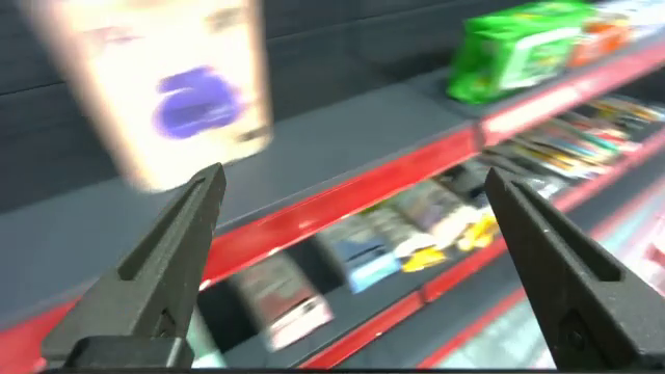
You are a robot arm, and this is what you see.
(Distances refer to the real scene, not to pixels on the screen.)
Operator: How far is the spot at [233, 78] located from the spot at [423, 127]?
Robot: 24 cm
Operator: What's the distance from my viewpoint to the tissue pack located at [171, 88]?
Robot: 31 cm.
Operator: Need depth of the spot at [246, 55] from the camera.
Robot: 33 cm from the camera.
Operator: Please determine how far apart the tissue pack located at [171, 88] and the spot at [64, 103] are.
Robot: They're about 28 cm apart.
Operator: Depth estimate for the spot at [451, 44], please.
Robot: Roughly 66 cm from the viewpoint.
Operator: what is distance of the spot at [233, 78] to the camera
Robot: Close to 33 cm.
